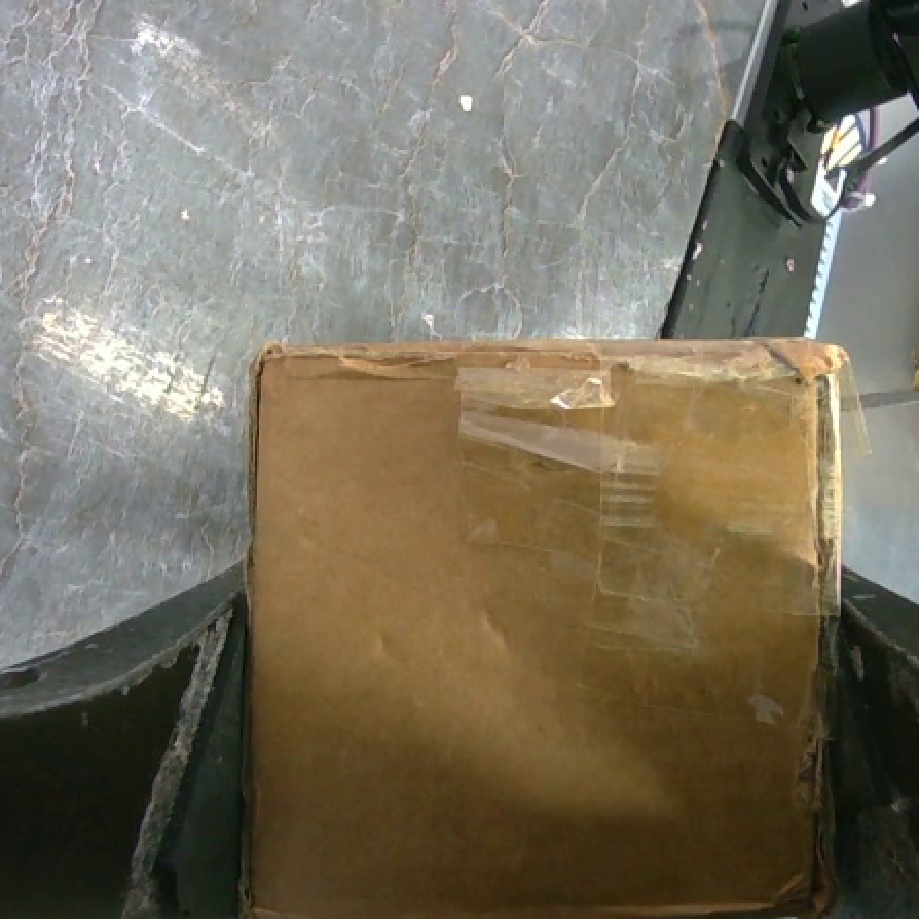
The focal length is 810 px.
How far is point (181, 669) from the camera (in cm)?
8.2
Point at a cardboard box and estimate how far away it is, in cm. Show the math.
Location: (543, 578)
Edges: (252, 624), (828, 635)
Size in the image = sqrt((828 - 252)^2 + (635 - 624)^2) = 576 px
True size ≈ 6.7 cm
Distance = focal length * true size / size in the image = 810 * 6.7 / 576 = 9.4 cm
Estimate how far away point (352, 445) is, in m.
0.095
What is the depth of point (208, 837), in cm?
8.6
